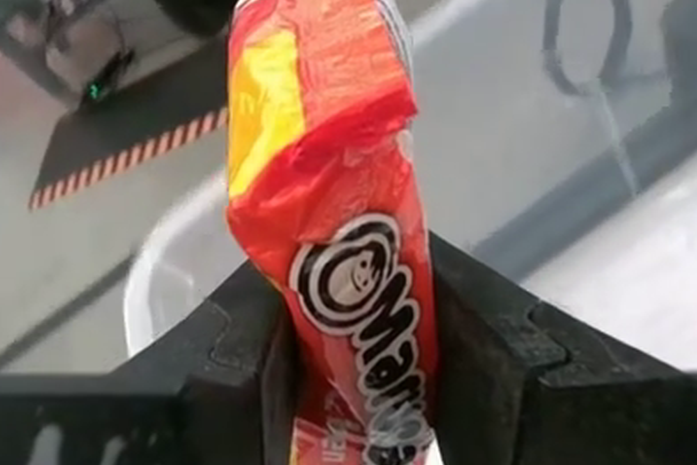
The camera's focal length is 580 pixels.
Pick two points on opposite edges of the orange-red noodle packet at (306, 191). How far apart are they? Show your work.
True span ≈ 2.3 cm
Endpoints: (228, 200), (415, 180)
Span in the image = √((415 - 228)² + (200 - 180)²) = 188 px
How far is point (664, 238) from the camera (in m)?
0.264
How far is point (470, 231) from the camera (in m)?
0.259
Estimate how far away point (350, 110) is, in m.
0.064
